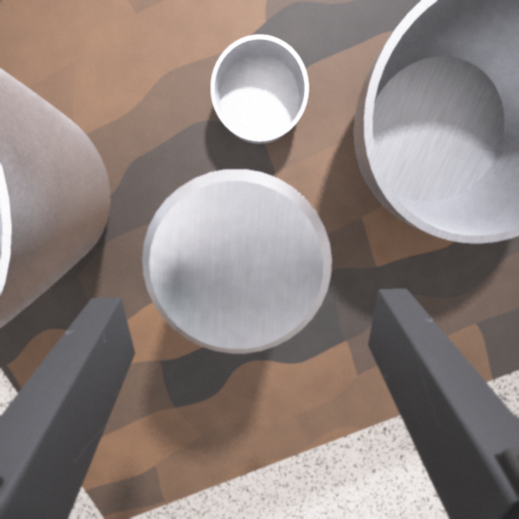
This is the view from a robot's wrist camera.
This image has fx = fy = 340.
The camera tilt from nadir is 13 degrees.
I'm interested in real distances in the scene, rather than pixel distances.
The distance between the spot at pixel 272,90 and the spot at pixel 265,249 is 13.5 cm.
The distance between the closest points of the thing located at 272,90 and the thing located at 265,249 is 2.0 cm.
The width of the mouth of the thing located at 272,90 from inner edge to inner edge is 5.2 cm.
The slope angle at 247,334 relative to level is 0 degrees.
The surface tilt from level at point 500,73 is 60 degrees.
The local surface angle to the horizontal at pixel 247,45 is 87 degrees.
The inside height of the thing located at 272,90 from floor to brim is 2.1 cm.
